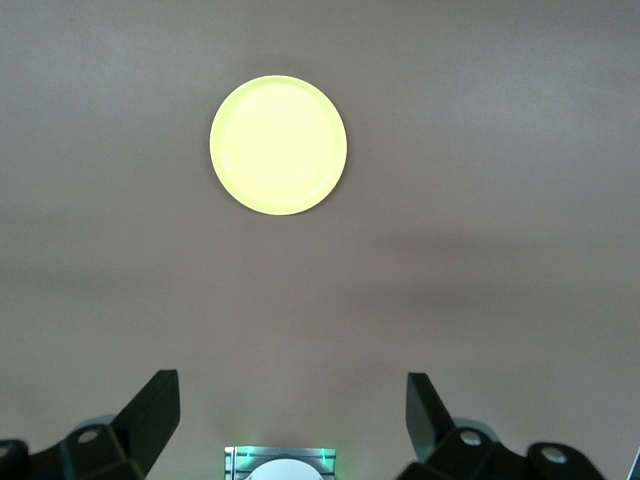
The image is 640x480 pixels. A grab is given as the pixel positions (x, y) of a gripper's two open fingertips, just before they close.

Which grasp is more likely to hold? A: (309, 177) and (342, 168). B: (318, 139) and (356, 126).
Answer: B

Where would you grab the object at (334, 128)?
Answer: [[232, 83], [252, 110]]

